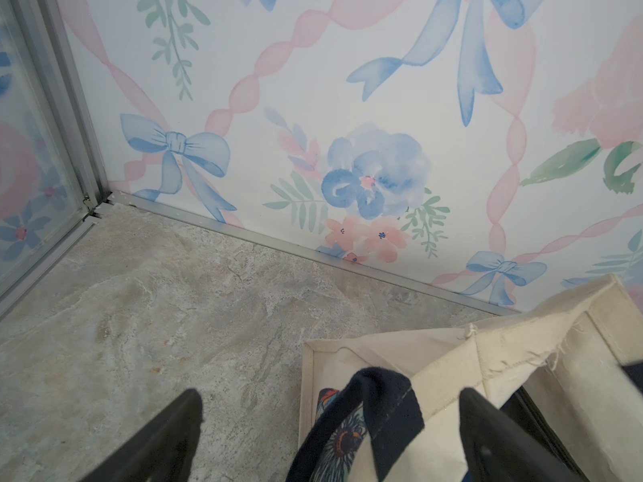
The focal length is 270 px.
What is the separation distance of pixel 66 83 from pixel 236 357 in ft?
1.169

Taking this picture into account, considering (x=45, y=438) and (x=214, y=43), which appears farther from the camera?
(x=214, y=43)

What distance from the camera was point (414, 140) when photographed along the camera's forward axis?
345 millimetres

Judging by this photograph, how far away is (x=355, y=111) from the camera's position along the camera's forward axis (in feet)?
1.080

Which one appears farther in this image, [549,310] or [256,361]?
[256,361]

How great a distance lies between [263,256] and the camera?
417 millimetres

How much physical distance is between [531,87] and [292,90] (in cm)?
27.0

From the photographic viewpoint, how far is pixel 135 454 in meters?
0.067

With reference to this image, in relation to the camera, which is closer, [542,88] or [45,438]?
[45,438]

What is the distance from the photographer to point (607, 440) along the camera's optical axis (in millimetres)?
199

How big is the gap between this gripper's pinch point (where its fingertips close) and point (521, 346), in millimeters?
147

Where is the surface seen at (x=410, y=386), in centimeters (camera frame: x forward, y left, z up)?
(14.4, -4.9, -7.5)

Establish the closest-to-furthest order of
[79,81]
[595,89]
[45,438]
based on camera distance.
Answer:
1. [45,438]
2. [595,89]
3. [79,81]

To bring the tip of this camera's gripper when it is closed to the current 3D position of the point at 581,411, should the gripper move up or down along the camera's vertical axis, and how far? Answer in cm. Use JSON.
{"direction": "down", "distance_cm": 7.9}

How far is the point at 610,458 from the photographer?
7.77 inches

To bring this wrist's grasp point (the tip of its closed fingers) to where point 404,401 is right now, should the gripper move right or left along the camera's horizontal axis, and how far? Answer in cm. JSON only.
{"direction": "right", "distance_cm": 4.0}

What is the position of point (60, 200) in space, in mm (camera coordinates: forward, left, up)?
(392, 363, 53)

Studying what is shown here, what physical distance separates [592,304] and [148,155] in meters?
0.520

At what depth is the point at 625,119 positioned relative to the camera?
30.5 centimetres

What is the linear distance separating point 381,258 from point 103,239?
1.340 feet

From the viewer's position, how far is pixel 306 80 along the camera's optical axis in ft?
1.028

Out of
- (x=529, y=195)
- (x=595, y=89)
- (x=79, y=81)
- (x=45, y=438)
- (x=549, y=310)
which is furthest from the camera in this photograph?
(x=529, y=195)

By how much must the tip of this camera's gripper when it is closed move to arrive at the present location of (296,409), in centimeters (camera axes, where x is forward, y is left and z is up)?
(20.3, 3.1, -12.2)

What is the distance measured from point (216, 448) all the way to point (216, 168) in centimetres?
31.8

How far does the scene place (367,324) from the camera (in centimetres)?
39.3

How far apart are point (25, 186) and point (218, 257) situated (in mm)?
230

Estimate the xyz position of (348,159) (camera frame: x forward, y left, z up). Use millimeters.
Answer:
(369, -37, 104)
